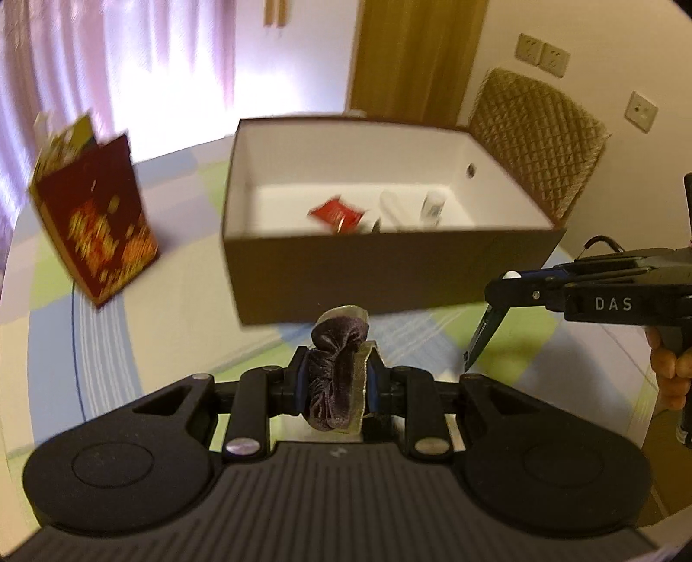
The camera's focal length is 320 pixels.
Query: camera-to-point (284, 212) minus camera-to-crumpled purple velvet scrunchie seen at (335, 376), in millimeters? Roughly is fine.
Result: 294 mm.
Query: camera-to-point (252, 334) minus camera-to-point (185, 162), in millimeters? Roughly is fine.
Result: -197 mm.
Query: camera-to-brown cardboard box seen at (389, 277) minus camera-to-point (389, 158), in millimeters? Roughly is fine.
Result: -179 mm.
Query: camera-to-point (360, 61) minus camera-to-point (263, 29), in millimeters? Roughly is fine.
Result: -210 mm.
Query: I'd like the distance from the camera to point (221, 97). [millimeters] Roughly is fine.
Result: 1222 mm.
